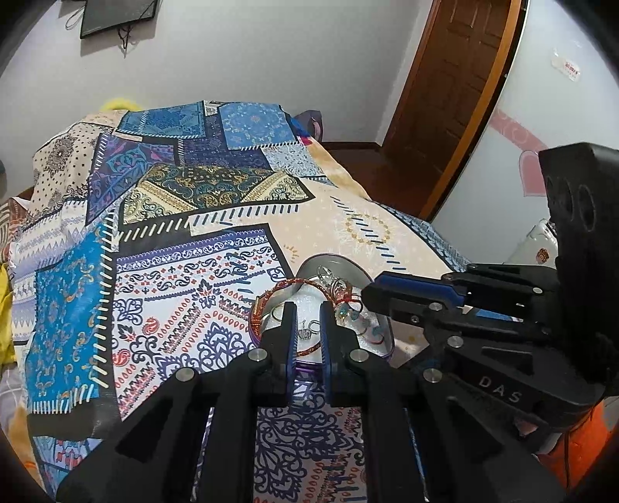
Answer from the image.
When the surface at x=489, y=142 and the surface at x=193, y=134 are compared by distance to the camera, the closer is the surface at x=193, y=134.
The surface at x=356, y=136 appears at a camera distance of 1.90 m.
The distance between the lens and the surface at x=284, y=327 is 0.10 m.
